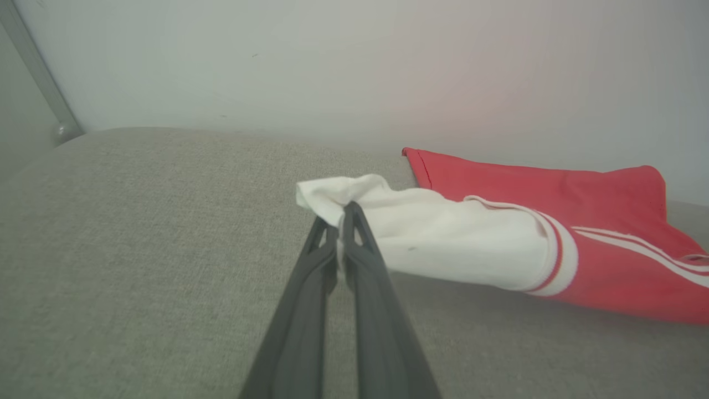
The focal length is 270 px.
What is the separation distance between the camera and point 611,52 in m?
0.374

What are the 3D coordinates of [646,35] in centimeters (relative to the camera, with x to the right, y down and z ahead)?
(42.1, -22.4, 35.7)

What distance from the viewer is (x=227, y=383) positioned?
136 mm

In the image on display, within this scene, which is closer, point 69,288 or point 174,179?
point 69,288

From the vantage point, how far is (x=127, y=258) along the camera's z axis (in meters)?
0.179

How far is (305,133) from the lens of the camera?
0.474 metres

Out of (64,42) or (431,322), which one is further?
(64,42)

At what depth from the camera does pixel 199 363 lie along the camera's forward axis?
14.1 cm

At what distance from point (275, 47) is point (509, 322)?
0.420 metres

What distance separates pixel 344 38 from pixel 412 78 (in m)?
0.115

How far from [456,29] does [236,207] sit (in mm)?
362

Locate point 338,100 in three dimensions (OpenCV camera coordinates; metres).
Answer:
(-0.022, -0.146, 0.435)

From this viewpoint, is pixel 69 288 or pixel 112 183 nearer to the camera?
pixel 69 288

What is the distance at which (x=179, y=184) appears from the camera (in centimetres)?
24.0

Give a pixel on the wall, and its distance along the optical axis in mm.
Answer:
(355, 67), 401 mm

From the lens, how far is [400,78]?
1.344 ft

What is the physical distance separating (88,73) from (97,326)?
46.8cm

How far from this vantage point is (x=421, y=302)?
18.4 centimetres
